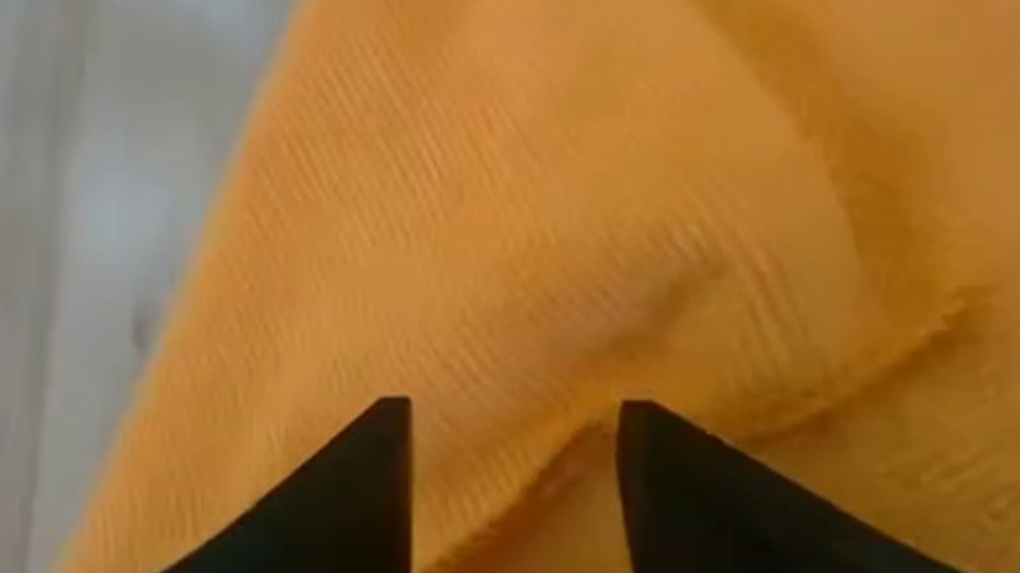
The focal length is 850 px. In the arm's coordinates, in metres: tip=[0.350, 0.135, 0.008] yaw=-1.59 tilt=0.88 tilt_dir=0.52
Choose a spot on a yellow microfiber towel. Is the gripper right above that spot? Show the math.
Yellow microfiber towel: at (772, 119)
Spot straight below the gripper: (581, 458)
Offset right in the picture ≈ 0.031 m
Offset up in the picture ≈ 0.045 m
Picture right, in the arm's axes = (cos(yaw), sin(yaw)) = (cos(-1.59), sin(-1.59)) = (-0.019, -1.000)
Picture up, in the arm's axes = (-sin(yaw), cos(yaw)) = (1.000, -0.019)
Move = offset right * picture right + offset up * picture up = 0.031 * (-0.019, -1.000) + 0.045 * (1.000, -0.019) = (0.044, -0.032) m
New position = tip + move = (0.350, 0.135) + (0.044, -0.032) = (0.394, 0.103) m
Length of the move = sqrt(0.044^2 + (-0.032)^2) = 0.054 m
Lined up (within 0.02 m)? 0.054 >= 0.02, so no
